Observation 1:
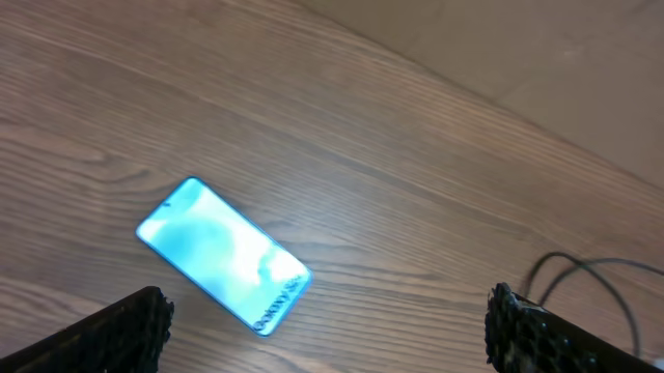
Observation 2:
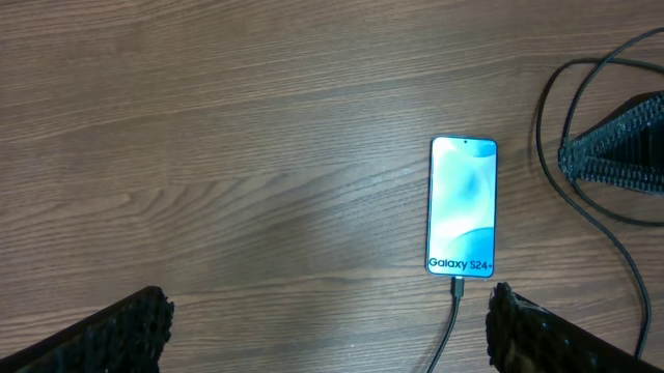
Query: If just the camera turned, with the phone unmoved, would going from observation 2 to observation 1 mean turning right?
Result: yes
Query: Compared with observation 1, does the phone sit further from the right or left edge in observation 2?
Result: left
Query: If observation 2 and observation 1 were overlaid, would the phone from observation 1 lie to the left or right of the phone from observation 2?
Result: left
